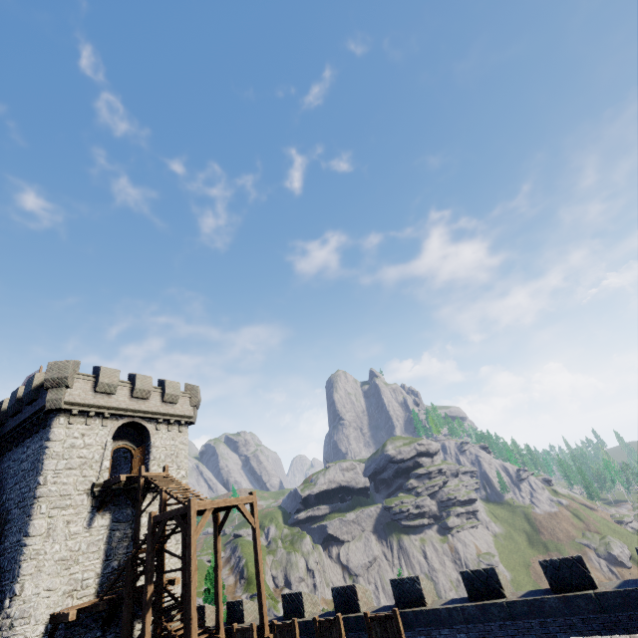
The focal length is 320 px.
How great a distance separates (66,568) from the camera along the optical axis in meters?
17.4

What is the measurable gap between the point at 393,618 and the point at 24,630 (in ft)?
58.8

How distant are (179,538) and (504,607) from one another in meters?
21.1

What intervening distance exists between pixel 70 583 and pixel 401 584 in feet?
58.3

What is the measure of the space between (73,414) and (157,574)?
11.1m

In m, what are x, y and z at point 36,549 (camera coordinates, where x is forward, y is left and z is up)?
(16.88, 14.95, -12.21)

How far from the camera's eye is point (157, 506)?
74.3 feet

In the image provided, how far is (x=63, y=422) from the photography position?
20.4m

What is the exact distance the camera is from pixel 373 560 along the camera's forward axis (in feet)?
255

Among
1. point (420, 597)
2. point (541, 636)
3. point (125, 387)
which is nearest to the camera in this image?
point (541, 636)

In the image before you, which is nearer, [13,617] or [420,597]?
[420,597]

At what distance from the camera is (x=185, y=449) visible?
1043 inches

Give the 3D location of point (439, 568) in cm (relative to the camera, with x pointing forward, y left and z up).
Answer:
(7512, -2829, -5881)

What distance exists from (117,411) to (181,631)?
45.6 ft

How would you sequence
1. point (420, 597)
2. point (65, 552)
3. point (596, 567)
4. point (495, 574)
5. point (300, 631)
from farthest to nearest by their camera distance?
point (596, 567), point (65, 552), point (300, 631), point (420, 597), point (495, 574)

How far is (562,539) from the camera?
262ft

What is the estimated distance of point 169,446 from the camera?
1003 inches

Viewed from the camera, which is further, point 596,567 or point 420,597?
point 596,567

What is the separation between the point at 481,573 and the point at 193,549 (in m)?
11.5

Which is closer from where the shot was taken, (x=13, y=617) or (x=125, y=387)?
(x=13, y=617)

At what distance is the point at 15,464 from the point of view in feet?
69.1

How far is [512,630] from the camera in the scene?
10.8m

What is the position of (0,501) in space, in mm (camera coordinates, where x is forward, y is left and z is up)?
(20359, 20328, -11675)
